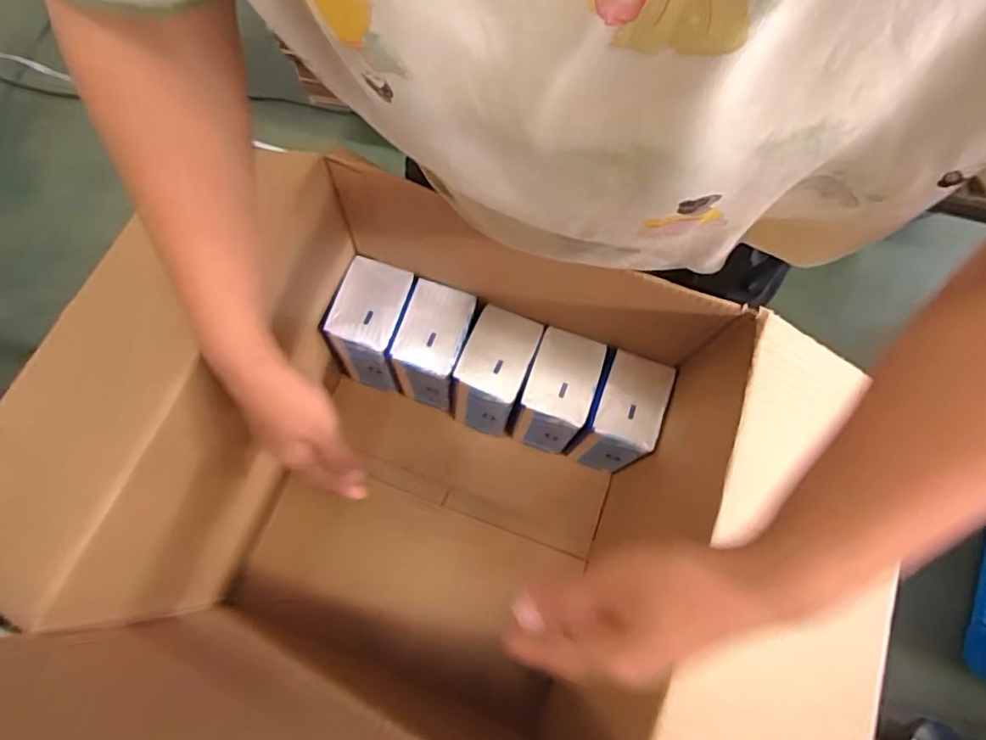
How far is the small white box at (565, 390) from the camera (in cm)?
59.7
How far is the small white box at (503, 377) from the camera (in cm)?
61.0
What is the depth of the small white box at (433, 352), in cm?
61.5
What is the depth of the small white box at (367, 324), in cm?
60.6
